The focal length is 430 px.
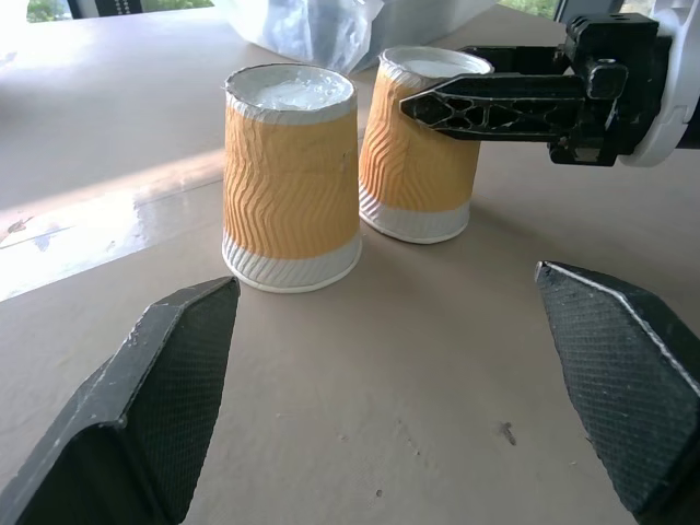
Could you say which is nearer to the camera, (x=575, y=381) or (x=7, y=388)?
(x=575, y=381)

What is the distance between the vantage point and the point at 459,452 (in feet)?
0.51

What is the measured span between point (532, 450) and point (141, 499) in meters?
0.14

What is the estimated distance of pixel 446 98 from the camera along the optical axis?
19.5 cm

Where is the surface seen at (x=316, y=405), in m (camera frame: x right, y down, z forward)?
(-0.013, 0.054, 0.164)

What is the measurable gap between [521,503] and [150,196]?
0.821 ft

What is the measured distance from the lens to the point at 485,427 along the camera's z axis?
0.532 feet

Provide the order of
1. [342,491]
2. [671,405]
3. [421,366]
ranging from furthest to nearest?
[421,366]
[342,491]
[671,405]

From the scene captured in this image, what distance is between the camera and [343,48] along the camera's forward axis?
16.83 inches

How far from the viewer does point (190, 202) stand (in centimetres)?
26.1

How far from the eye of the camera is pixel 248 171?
183 mm

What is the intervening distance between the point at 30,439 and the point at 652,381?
18.2 cm

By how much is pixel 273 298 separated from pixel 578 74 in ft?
0.56

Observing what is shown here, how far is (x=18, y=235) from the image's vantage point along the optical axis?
0.23m

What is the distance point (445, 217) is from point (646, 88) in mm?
108

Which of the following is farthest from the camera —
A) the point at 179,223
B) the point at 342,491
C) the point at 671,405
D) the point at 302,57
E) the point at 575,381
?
the point at 302,57

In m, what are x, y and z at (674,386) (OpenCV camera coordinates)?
(0.046, 0.017, 0.061)

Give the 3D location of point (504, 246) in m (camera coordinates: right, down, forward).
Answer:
(0.089, -0.010, 0.248)

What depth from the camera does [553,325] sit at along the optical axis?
0.316ft

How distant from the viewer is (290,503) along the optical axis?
5.39 inches

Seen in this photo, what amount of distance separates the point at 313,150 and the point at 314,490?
0.13 m

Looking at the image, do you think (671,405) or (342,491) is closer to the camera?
(671,405)
